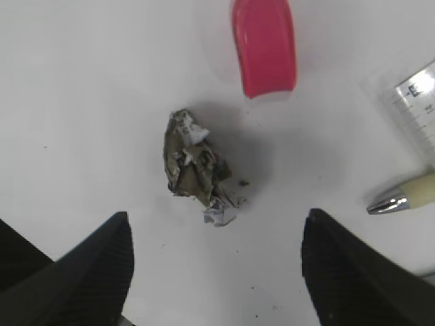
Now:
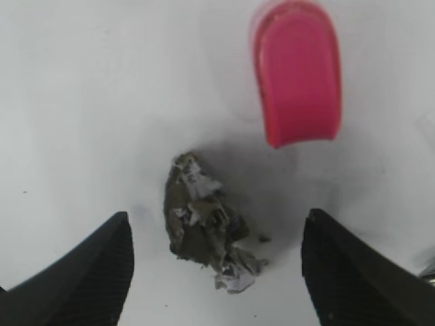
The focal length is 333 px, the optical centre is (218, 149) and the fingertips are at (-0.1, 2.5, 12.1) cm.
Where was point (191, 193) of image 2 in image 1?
[185, 141]
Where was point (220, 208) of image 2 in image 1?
[208, 150]
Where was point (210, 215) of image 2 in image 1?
[200, 156]
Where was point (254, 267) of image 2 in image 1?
[235, 200]
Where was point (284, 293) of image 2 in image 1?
[260, 227]
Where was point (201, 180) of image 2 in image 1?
[193, 129]
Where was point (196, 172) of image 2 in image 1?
[189, 124]
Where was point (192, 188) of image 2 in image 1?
[186, 137]
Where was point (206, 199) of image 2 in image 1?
[197, 145]
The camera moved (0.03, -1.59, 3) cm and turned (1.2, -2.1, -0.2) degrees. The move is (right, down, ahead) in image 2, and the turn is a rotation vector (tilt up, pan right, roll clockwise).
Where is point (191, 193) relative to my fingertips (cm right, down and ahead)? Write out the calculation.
Match in image 1: (185, 141)
Lens distortion: small
Without the rotation = (185, 141) rotated by (-1.2, 2.1, 0.2) degrees = (197, 148)
Parallax in y = 148 - 193 = -45 px
Pixels from centre = 148 - 149 = -1 px
Depth = (focal length · move down - pixels from centre · move ahead) / parallax = (333 · (-1.59) - (-1) · 3) / (-45) = (-529.47 - (-3)) / (-45) = -526.47 / (-45) = 11.7 cm
Right of the camera = (x - centre x) · depth / focal length = (191 - 218) · 11.7 / 333 = -0.9 cm
Down from the camera = (y - centre y) · depth / focal length = (193 - 149) · 11.7 / 333 = 1.5 cm
Offset = (right, down, depth) - fingertips = (-0.9, 1.5, 11.7) - (-0.1, 2.5, 12.1) = (-0.8, -1.0, -0.4) cm
Between the fingers? maybe
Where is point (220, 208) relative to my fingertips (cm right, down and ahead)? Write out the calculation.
Match in image 1: (208, 150)
Lens distortion: small
Without the rotation = (208, 150) rotated by (-1.2, 2.1, 0.2) degrees = (220, 157)
Parallax in y = 157 - 208 = -51 px
Pixels from centre = 157 - 149 = 8 px
Depth = (focal length · move down - pixels from centre · move ahead) / parallax = (333 · (-1.59) - 8 · 3) / (-51) = (-529.47 - 24) / (-51) = -553.47 / (-51) = 10.9 cm
Right of the camera = (x - centre x) · depth / focal length = (220 - 218) · 10.9 / 333 = 0.1 cm
Down from the camera = (y - centre y) · depth / focal length = (208 - 149) · 10.9 / 333 = 1.9 cm
Offset = (right, down, depth) - fingertips = (0.1, 1.9, 10.9) - (-0.1, 2.5, 12.1) = (0.2, -0.6, -1.2) cm
Between the fingers? maybe
